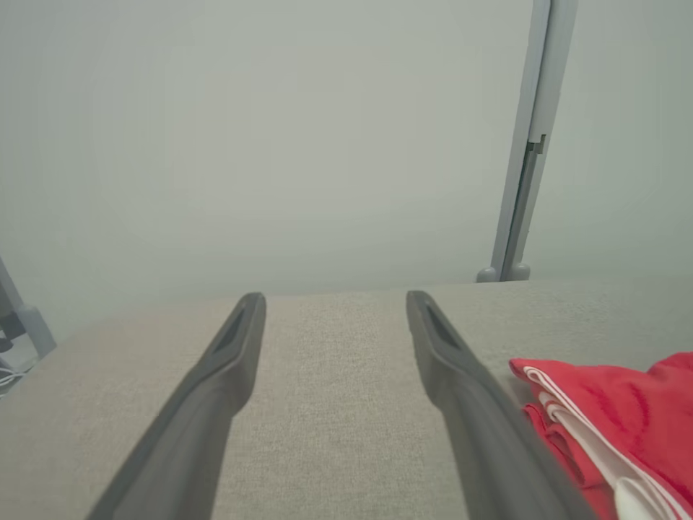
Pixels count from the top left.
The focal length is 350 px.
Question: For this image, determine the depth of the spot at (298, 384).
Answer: 0.289 meters.

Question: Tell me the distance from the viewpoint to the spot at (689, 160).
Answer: 0.678 meters.

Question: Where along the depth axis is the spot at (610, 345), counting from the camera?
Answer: 0.316 meters.

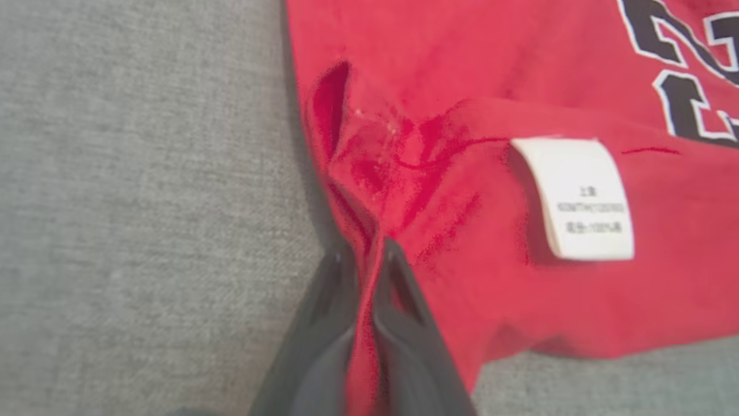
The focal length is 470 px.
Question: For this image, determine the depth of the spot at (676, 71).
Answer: 0.181 meters.

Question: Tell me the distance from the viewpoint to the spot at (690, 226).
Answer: 0.138 meters.

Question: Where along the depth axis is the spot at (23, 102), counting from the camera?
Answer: 0.095 meters.

